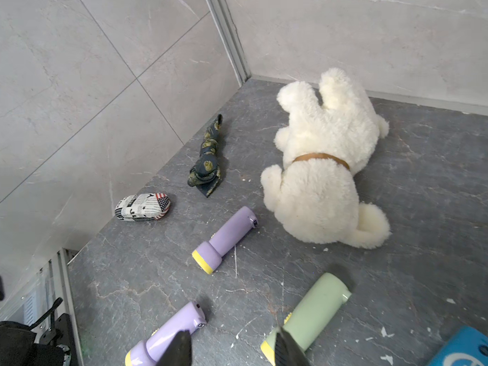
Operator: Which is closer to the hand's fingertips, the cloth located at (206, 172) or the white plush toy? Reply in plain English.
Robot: The white plush toy.
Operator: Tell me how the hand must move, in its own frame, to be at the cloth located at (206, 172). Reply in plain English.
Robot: Move the gripper 0.066 m left, 0.076 m down and 0.421 m forward.
